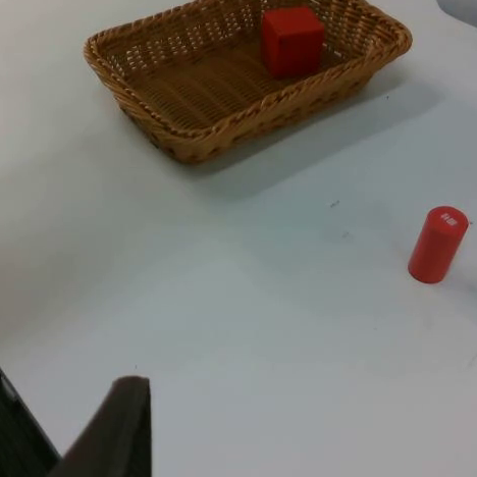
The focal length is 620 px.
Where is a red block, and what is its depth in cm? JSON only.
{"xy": [292, 31], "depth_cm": 61.7}
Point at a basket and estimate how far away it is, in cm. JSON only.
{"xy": [182, 69], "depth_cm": 67.3}
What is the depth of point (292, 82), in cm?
65.2
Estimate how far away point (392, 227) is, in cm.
53.4
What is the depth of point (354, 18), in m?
0.664
